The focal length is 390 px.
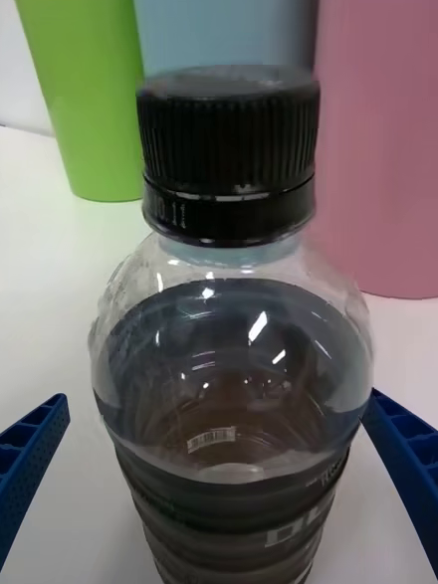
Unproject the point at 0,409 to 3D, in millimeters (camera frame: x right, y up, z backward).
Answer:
(-131, -70, -229)

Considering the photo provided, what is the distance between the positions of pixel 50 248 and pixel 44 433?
286 millimetres

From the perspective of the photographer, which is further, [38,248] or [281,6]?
[38,248]

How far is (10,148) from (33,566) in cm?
62.3

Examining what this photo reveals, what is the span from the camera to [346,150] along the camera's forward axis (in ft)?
0.84

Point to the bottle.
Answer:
[229,367]

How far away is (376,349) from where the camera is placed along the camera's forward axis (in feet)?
0.84

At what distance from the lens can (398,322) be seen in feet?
0.90

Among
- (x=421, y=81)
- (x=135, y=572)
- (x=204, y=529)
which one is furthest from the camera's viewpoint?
(x=421, y=81)

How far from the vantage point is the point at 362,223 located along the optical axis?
10.65 inches

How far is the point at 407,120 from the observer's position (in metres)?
0.22

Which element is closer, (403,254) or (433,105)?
(433,105)

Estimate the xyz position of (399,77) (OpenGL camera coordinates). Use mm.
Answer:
(99, 117, -213)

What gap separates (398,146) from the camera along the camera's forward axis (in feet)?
0.76

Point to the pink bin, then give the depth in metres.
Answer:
(388,128), 0.230 metres

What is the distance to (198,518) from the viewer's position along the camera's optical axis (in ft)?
0.31

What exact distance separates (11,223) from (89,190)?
9.0 cm

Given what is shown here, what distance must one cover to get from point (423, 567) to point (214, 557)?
0.359 feet

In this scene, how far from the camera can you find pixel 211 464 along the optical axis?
8.6 cm
